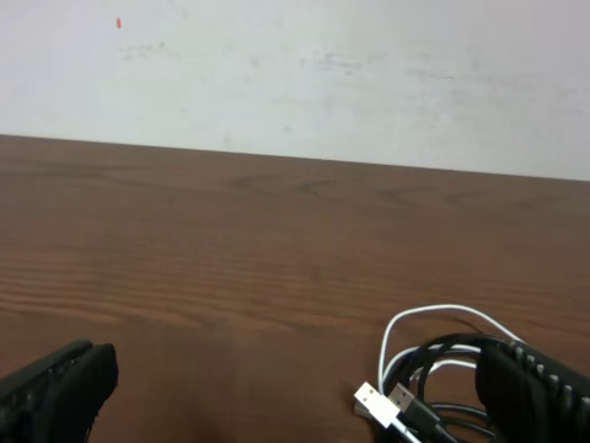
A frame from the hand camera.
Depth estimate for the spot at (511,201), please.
22 in
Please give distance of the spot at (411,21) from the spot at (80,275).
19 in
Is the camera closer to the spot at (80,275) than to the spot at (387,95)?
yep
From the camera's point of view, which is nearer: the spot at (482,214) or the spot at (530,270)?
the spot at (530,270)
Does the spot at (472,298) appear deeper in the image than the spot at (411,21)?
nope
